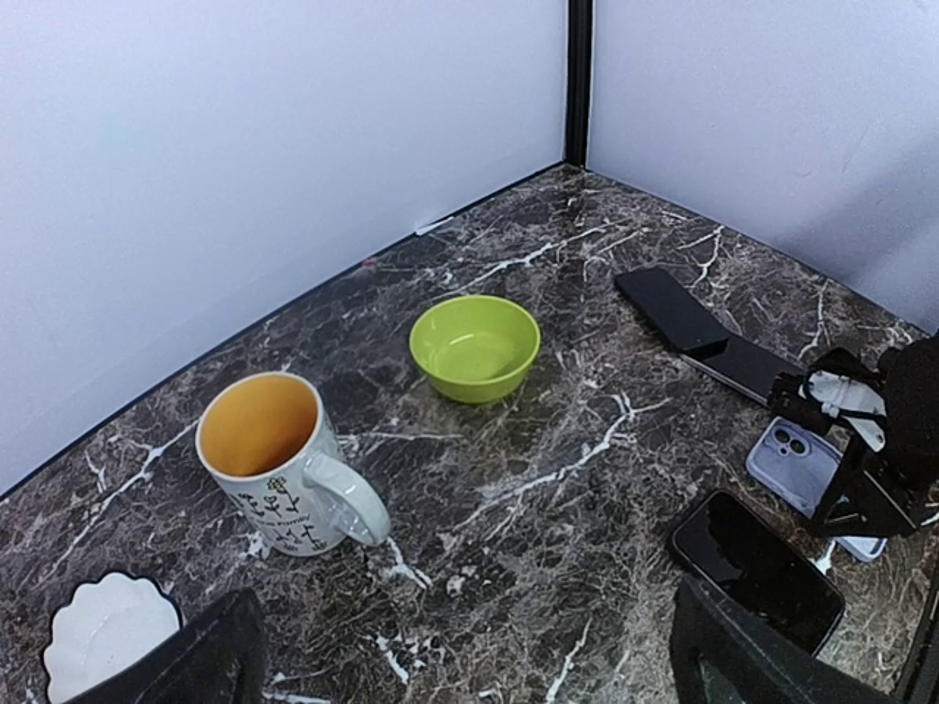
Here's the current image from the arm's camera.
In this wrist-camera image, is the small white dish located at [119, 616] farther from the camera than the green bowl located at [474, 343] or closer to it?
Closer.
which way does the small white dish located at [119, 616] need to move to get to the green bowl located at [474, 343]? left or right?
Right.
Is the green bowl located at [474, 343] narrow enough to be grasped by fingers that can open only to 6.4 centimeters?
No.
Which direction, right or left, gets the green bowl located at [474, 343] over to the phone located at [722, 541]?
Right.
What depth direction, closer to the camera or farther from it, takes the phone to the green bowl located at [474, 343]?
Farther.
